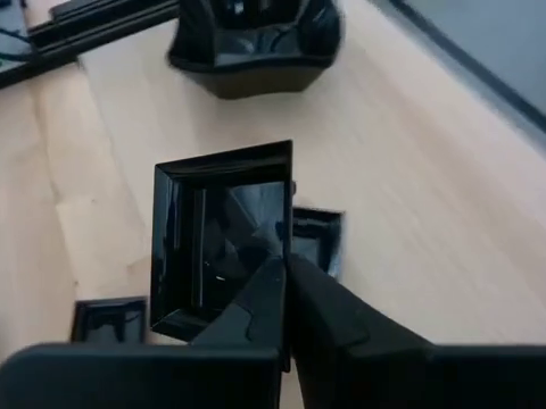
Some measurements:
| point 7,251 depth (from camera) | 36.3 cm |
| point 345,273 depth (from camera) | 33.6 cm |
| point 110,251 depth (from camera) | 35.7 cm |
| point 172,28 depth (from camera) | 54.7 cm |
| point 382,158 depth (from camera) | 40.2 cm |
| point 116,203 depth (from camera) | 38.7 cm |
